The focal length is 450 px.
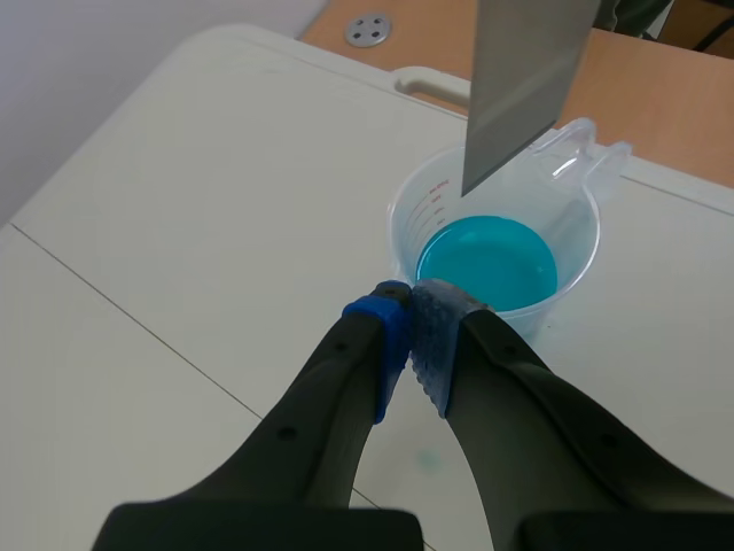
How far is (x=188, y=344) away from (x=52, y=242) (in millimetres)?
170

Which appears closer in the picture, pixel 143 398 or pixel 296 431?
pixel 296 431

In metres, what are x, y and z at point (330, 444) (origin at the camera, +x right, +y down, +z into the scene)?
(-0.005, 0.022, 0.062)

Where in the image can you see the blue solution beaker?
[494,255]

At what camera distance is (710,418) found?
0.23 metres

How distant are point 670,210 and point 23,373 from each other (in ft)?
1.49

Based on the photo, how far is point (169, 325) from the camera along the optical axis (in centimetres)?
31.6

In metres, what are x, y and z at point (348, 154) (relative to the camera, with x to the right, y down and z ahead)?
(-0.018, -0.101, 0.350)

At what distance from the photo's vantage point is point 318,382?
7.1cm

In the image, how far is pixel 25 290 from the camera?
35.3 cm

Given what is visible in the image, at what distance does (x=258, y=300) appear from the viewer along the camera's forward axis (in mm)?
311

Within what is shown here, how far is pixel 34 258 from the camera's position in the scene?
0.36 m

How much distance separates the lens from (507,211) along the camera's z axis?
0.27m

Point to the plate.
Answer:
(529, 79)

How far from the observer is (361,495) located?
24.8cm

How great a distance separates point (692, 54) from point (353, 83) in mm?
527

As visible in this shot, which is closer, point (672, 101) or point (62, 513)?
point (62, 513)

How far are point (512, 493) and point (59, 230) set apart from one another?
0.42 meters

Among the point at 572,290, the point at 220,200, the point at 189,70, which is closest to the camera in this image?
the point at 572,290
